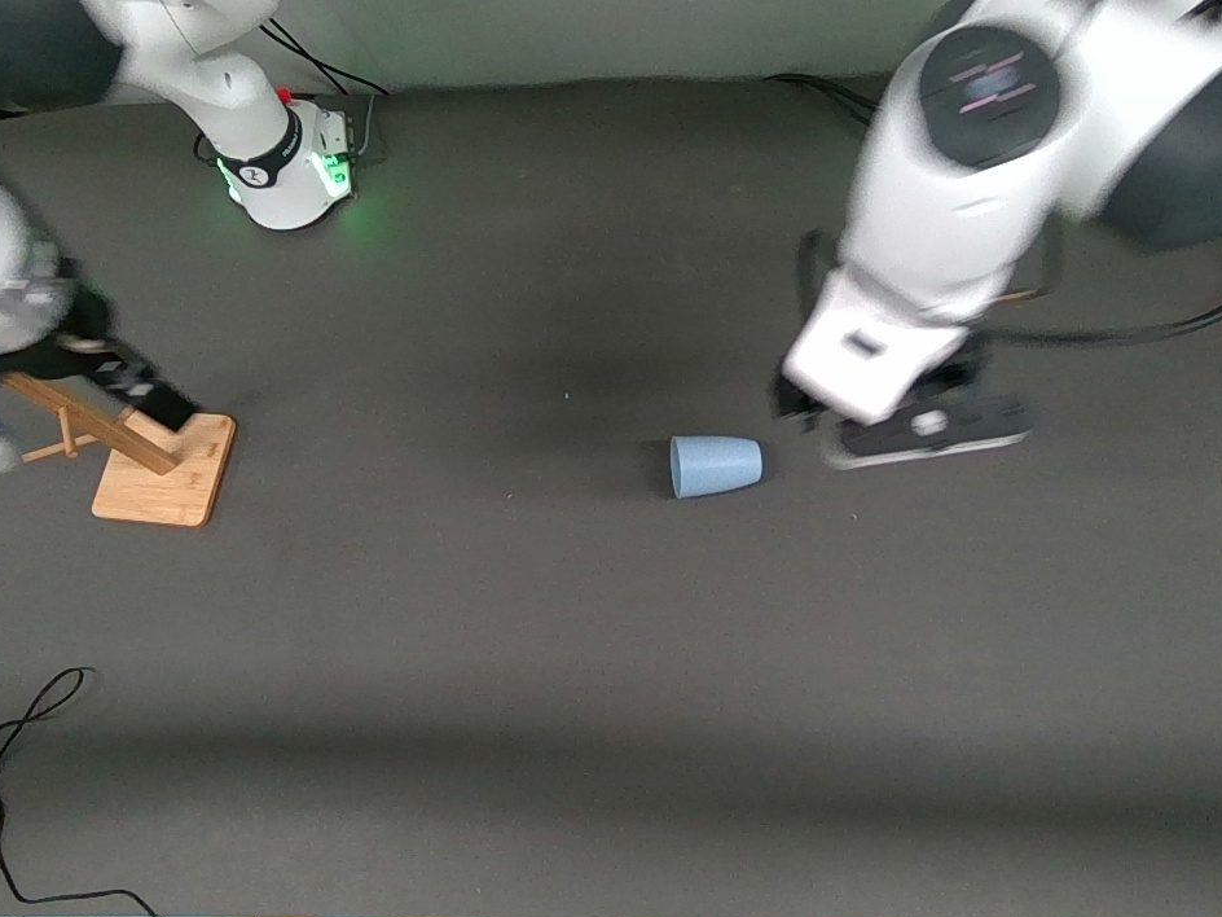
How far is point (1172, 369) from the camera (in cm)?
112.5
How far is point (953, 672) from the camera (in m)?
1.002
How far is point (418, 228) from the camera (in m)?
1.257
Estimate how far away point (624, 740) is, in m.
0.997
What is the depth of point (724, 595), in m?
1.050
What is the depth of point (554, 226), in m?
1.240
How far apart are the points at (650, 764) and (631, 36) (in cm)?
103.3
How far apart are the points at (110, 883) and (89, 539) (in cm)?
42.3
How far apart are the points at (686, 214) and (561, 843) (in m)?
0.860
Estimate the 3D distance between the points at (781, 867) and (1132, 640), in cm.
49.7
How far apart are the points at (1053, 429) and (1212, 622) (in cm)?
29.0
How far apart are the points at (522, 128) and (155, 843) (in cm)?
108.2
